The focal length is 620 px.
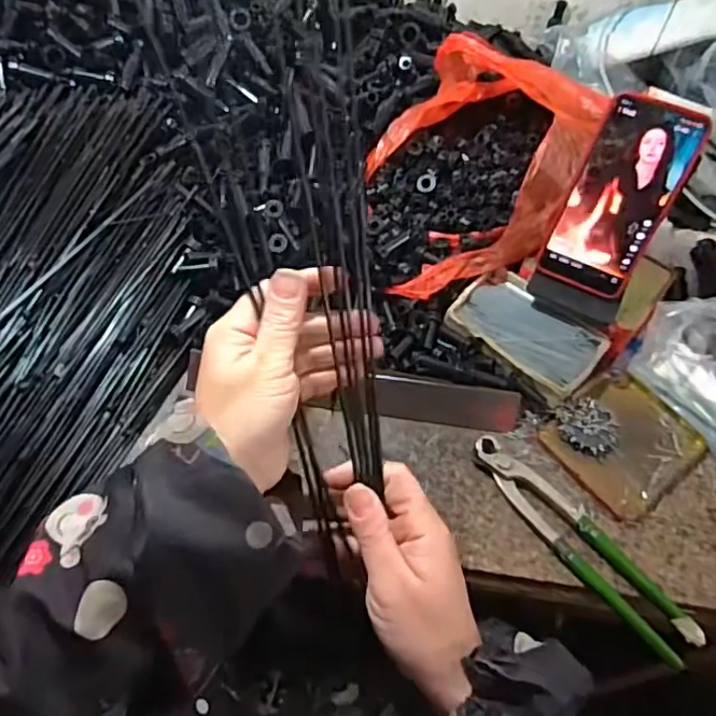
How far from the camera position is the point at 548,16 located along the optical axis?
790mm

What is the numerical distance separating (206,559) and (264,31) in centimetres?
64.8

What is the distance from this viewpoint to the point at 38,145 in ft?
1.943

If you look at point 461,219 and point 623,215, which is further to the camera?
point 461,219

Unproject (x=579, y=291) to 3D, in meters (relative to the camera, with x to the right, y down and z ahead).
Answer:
(0.202, -0.062, 0.579)

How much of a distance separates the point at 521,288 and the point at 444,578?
352 millimetres

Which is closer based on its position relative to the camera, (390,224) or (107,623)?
(107,623)

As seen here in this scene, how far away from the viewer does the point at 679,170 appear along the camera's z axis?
1.677ft

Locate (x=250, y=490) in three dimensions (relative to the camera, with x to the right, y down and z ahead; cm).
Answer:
(-4.9, 5.9, 28.2)

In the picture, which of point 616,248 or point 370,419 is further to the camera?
point 616,248

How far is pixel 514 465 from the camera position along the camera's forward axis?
52.7cm

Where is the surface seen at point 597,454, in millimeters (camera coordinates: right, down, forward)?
(203, 81, 551)

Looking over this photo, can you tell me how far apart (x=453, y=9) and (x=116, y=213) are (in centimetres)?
49.9

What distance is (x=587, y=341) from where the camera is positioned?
0.584m

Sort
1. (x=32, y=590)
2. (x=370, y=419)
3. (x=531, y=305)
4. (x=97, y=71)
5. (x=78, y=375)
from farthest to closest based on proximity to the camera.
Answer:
(x=97, y=71)
(x=531, y=305)
(x=78, y=375)
(x=370, y=419)
(x=32, y=590)

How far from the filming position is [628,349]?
60.0 centimetres

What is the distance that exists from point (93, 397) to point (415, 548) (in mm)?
320

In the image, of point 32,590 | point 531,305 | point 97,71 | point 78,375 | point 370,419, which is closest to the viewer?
point 32,590

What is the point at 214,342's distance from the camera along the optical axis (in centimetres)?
31.3

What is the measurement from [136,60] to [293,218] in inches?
11.94

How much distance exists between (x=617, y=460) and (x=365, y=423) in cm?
30.5

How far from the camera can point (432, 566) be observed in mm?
322

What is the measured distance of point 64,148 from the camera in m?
0.604
